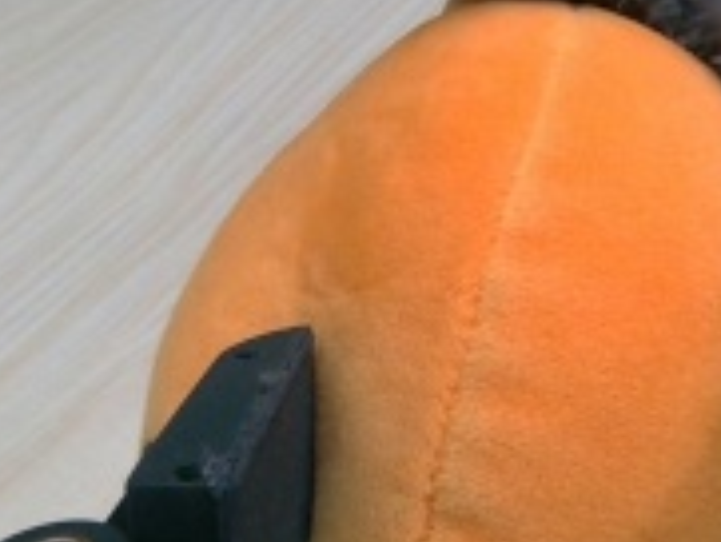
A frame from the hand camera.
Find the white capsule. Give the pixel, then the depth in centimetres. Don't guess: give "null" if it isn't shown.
null
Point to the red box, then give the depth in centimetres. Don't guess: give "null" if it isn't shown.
null
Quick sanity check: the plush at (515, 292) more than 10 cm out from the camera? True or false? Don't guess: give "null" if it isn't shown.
false
